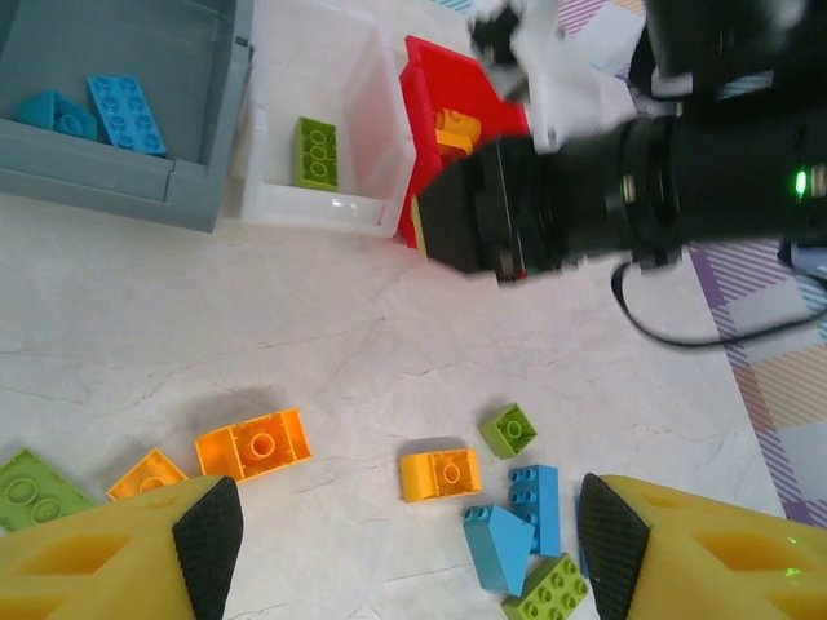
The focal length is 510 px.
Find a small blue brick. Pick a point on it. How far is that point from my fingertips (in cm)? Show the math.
Where the fingertips would meet: at (410, 503), depth ≈ 9.3 cm
Small blue brick: at (535, 485), depth ≈ 38.1 cm
Ahead = object depth - fingertip depth = 38.1 - 9.3 = 28.8 cm
Right of the fingertips ≈ 9.7 cm
Down from the fingertips ≈ 9.6 cm
Total distance = √(ahead² + right² + down²) = √(28.8² + 9.7² + 9.6²) = 31.9 cm
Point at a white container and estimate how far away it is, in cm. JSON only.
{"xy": [323, 63], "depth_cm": 44.1}
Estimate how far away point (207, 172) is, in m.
0.304
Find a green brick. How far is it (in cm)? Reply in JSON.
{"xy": [35, 496], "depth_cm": 25.3}
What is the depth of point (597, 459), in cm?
45.8
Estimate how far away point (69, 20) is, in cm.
36.8
